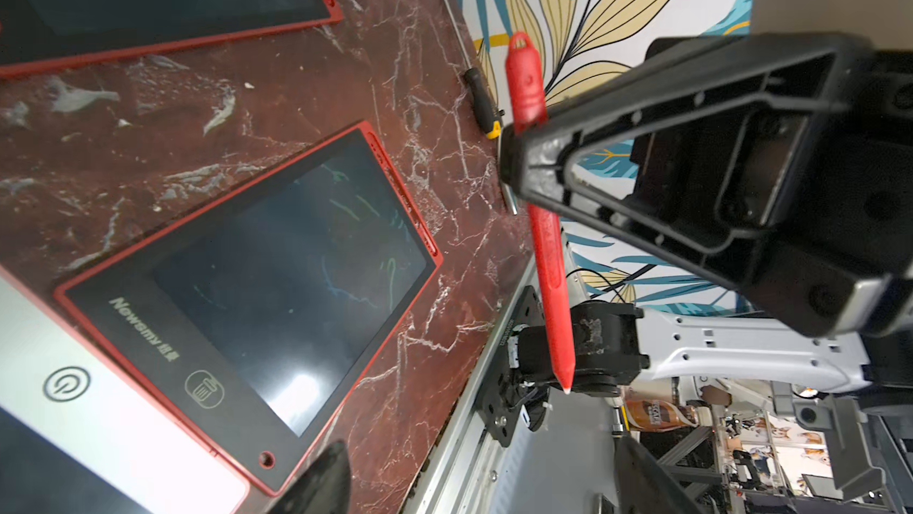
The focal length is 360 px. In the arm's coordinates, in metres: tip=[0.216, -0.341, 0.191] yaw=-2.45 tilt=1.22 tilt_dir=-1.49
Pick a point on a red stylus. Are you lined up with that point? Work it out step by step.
Red stylus: at (524, 70)
Where the gripper would land if lowered straight down: (193, 434)
Offset right in the image ≈ -0.031 m, after correcting for the viewing angle (in raw pixels, the point is right of the landing spot)
Offset up in the image ≈ 0.079 m
Image right, in the arm's axes = (cos(yaw), sin(yaw)) = (cos(-2.45), sin(-2.45)) = (-0.770, -0.638)
Image up, in the arm's axes = (-sin(yaw), cos(yaw)) = (0.638, -0.770)
Move = offset right * image right + offset up * image up = -0.031 * (-0.770, -0.638) + 0.079 * (0.638, -0.770) = (0.074, -0.041) m
Target = tip + move = (0.216, -0.341) + (0.074, -0.041) = (0.290, -0.382) m
Distance to move = sqrt(0.074^2 + (-0.041)^2) = 0.085 m
Lined up (within 0.02 m)? 0.085 >= 0.02, so no
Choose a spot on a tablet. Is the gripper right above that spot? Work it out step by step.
Tablet: at (250, 309)
Where the gripper would land if lowered straight down: (193, 434)
Offset right in the image ≈ 0.012 m
Offset up in the image ≈ 0.061 m
Image right, in the arm's axes = (cos(yaw), sin(yaw)) = (cos(-2.45), sin(-2.45)) = (-0.770, -0.638)
Image up, in the arm's axes = (-sin(yaw), cos(yaw)) = (0.638, -0.770)
Move = offset right * image right + offset up * image up = 0.012 * (-0.770, -0.638) + 0.061 * (0.638, -0.770) = (0.030, -0.055) m
Target = tip + move = (0.216, -0.341) + (0.030, -0.055) = (0.246, -0.396) m
Distance to move = sqrt(0.030^2 + (-0.055)^2) = 0.063 m
Lined up (within 0.02 m)? 0.063 >= 0.02, so no
